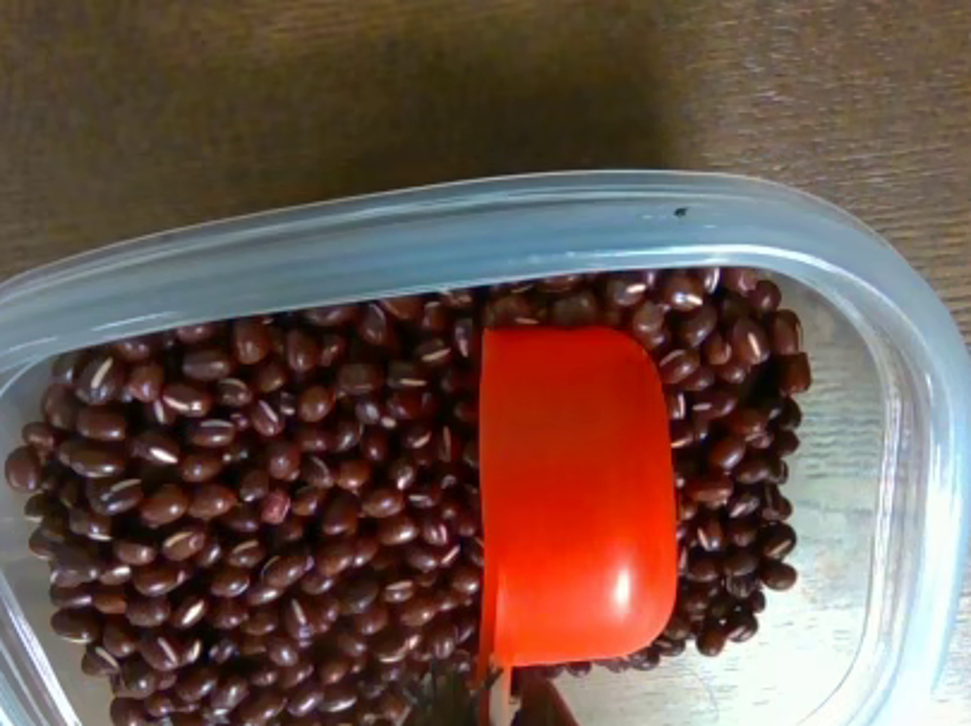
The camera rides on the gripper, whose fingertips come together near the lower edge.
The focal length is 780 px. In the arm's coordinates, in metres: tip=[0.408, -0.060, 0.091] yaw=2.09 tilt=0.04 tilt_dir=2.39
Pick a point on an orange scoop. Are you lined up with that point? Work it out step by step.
Orange scoop: pixel (574, 454)
Where the gripper would land: (495, 611)
Gap right in the picture ≈ 0.012 m
Gap up in the picture ≈ 0.021 m
Picture right, in the arm's axes = (cos(yaw), sin(yaw)) = (cos(2.09), sin(2.09)) = (-0.496, 0.868)
Picture up, in the arm's axes = (-sin(yaw), cos(yaw)) = (-0.868, -0.496)
Move = gap right · picture right + gap up · picture up = 0.012 · (-0.496, 0.868) + 0.021 · (-0.868, -0.496) = (-0.024, 0.000) m
New position = tip + move = (0.408, -0.060) + (-0.024, 0.000) = (0.384, -0.060) m
Distance to move = √((-0.024)² + 0.000²) = 0.024 m
Lined up (within 0.02 m)? 0.024 ≥ 0.02, so no
